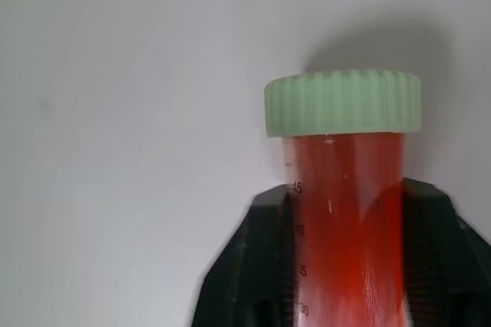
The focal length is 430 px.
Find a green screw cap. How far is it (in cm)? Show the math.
Location: (343, 101)
Edge pixels: (266, 105), (420, 100)
Apparent size = √((420 − 266)² + (105 − 100)²) = 154 px
Physical size ≈ 3.2 cm
Distance from the camera = focal length × physical size ÷ apparent size = 430 × 3.2 ÷ 154 = 8.9 cm
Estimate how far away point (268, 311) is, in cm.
6.8
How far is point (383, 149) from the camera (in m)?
0.089
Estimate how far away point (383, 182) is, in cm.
9.0
